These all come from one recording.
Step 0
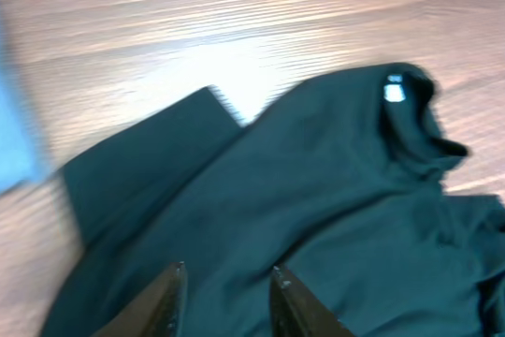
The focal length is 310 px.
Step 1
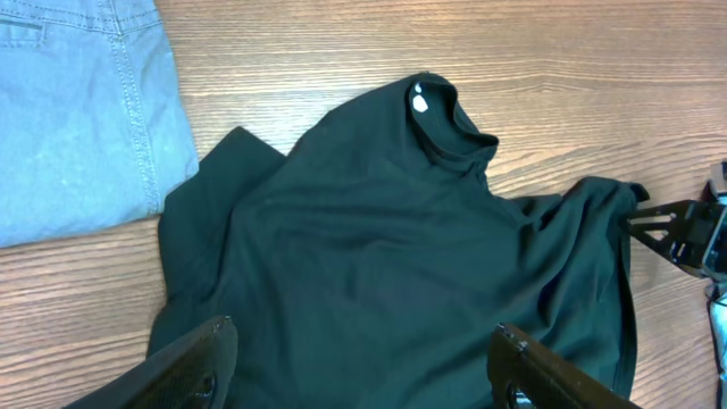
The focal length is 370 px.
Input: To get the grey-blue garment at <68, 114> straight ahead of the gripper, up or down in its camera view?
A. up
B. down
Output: A
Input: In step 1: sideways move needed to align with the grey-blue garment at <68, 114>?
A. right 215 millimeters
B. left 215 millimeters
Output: B
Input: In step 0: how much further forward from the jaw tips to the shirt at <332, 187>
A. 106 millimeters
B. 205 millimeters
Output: B
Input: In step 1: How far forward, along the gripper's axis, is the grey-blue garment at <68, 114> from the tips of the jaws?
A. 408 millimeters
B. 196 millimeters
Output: B
